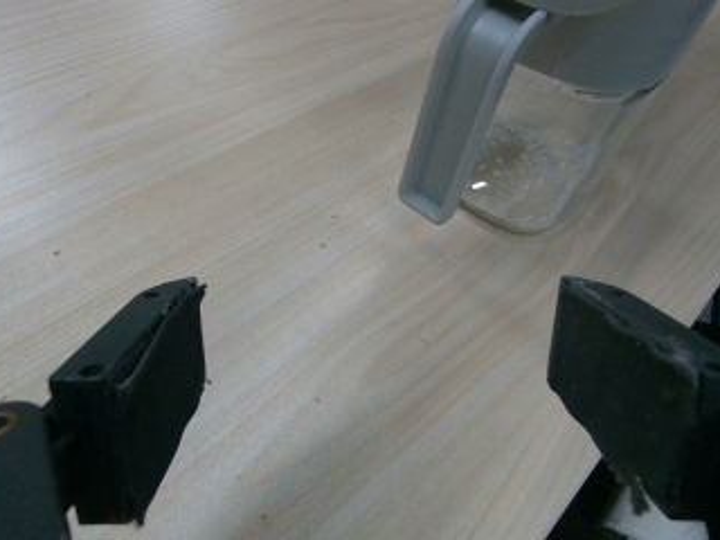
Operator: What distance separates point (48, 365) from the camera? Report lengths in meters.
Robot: 0.148 meters.
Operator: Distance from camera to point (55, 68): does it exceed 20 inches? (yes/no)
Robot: No.
